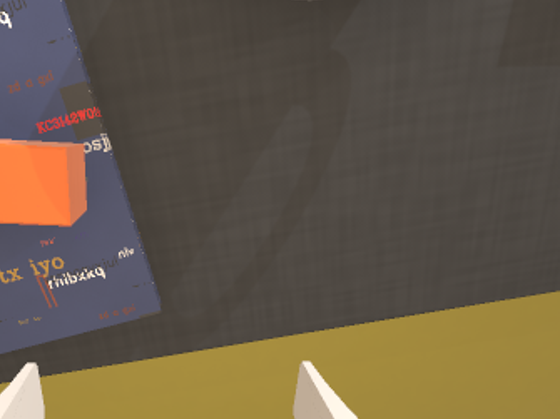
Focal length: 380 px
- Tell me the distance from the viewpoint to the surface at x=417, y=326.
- Approx. 53.2 inches.
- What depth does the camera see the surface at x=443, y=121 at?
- Approx. 9.4 inches.
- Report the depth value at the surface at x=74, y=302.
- Approx. 7.4 inches.
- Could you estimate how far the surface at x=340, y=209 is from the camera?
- Approx. 9.2 inches.
